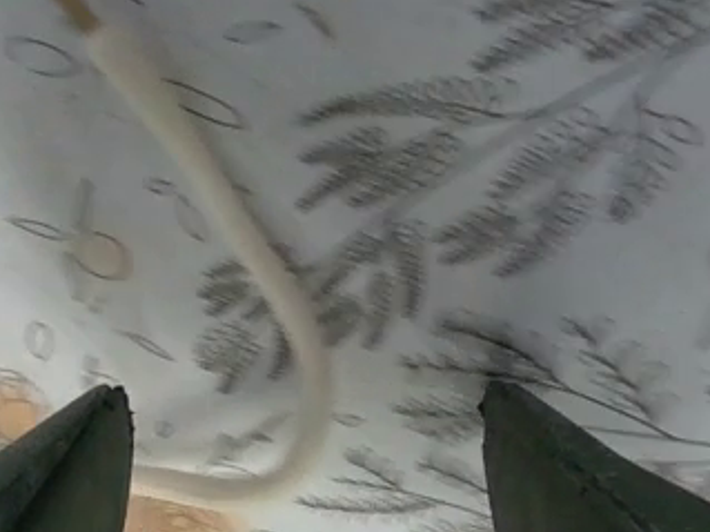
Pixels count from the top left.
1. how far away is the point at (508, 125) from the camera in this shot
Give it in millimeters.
127 millimeters.
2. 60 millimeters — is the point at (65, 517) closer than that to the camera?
No.
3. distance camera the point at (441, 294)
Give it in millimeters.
144 millimeters.
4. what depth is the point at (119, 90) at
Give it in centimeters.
13.8 centimeters.
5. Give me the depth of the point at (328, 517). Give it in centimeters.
17.7 centimeters.
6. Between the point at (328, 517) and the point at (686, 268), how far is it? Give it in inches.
3.2 inches.
